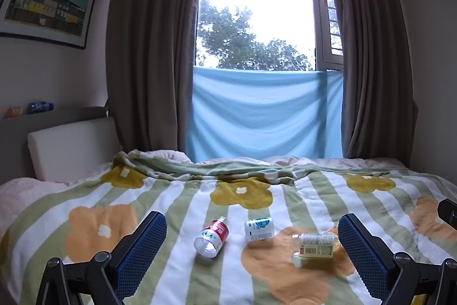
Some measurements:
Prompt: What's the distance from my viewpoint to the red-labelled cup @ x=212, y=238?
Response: Roughly 0.487 m.

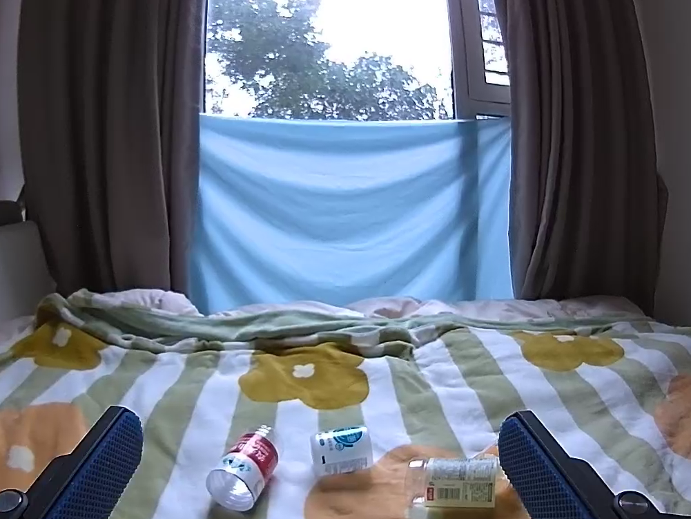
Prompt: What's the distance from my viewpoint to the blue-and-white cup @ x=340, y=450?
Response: Roughly 0.537 m.

